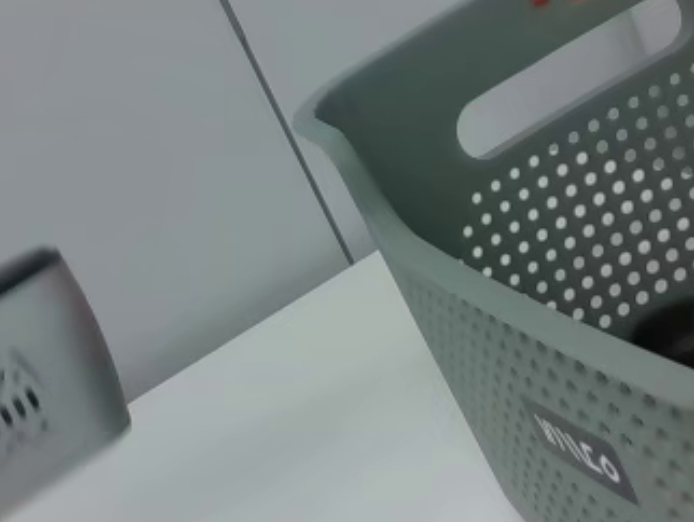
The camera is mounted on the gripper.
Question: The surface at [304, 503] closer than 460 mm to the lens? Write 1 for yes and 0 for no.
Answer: 0

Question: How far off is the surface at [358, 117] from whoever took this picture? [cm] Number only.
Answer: 51.2

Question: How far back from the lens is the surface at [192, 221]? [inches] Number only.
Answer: 32.4

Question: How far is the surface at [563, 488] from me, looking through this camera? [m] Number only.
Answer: 0.428

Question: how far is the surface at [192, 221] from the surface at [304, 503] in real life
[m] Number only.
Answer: 0.256

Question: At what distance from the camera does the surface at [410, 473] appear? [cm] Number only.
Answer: 60.8

